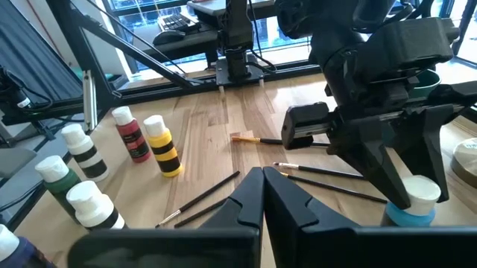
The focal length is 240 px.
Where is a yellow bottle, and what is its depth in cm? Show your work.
Position in the image: (159, 137)
Endpoints: (152, 149), (172, 142)
Apparent size = √((172 - 152)² + (149 - 142)²) = 21 px
Real size ≈ 3.1 cm
Distance = focal length × real size / apparent size = 240 × 3.1 / 21 = 35.4 cm
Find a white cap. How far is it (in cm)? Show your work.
Position in the image: (52, 168)
Endpoints: (44, 158), (59, 179)
Apparent size = √((59 - 44)² + (179 - 158)²) = 26 px
Real size ≈ 3.1 cm
Distance = focal length × real size / apparent size = 240 × 3.1 / 26 = 28.6 cm
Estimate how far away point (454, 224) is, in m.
0.261
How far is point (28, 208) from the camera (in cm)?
36.8
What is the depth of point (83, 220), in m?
0.243
